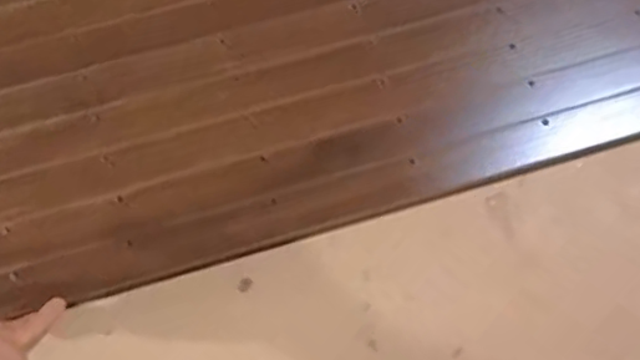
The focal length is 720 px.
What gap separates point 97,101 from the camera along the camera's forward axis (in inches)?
25.54

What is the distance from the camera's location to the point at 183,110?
2.116 ft

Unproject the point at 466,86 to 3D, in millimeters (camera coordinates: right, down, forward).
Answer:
(136, -86, 663)

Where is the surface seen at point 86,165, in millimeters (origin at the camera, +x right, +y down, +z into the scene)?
(-202, -12, 635)

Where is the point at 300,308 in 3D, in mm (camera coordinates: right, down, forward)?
(-16, 112, 623)

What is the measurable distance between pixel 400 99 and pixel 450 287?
6.91 inches

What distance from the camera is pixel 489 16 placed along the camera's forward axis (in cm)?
67.8

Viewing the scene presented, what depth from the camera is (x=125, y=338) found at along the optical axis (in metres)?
0.618

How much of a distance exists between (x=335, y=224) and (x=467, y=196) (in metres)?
0.125

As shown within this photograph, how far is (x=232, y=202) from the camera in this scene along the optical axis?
630 mm

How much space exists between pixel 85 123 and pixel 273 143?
166 millimetres

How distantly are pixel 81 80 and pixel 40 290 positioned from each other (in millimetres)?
189

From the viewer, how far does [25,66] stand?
663 millimetres

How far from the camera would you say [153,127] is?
642 millimetres

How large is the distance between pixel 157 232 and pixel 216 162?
7.8cm

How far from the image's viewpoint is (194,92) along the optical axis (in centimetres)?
64.8

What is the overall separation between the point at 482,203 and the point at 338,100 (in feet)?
0.532

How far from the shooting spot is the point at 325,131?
2.114 feet
